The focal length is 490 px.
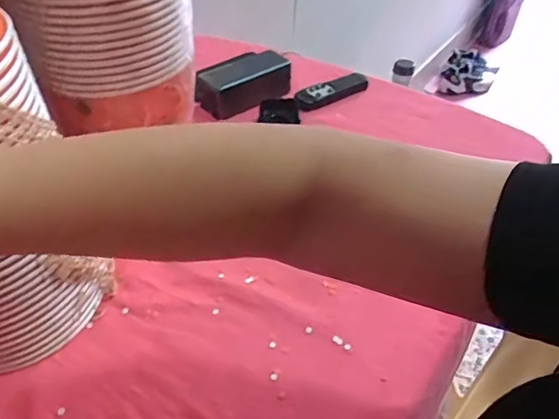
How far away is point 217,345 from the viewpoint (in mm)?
413

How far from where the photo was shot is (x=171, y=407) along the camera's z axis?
37.3cm

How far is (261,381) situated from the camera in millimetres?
388

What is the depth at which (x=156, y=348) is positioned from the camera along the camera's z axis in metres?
0.408

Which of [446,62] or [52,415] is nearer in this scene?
[52,415]

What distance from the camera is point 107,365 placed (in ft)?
1.294

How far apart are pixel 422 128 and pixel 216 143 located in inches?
19.73

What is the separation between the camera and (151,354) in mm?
404

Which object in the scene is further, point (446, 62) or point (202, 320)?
point (446, 62)

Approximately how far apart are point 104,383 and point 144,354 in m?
0.038

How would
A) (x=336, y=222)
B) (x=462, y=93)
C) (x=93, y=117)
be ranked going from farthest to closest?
(x=462, y=93)
(x=93, y=117)
(x=336, y=222)

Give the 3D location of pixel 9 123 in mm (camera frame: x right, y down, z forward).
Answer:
(-164, -52, 286)

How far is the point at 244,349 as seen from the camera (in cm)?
41.1

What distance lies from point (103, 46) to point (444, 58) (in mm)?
2569

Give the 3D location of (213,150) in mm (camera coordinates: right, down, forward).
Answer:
(-36, -32, 261)

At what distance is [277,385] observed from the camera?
385 millimetres

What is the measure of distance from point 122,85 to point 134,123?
42 mm

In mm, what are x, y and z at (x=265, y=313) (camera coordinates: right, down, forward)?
(-13, 93, 434)

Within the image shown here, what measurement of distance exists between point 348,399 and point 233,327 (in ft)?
0.368

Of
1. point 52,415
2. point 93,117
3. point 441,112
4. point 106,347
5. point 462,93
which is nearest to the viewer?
point 52,415

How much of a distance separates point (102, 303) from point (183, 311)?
7.6 cm

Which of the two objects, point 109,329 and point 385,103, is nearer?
point 109,329

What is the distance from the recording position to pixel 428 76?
268.5 centimetres
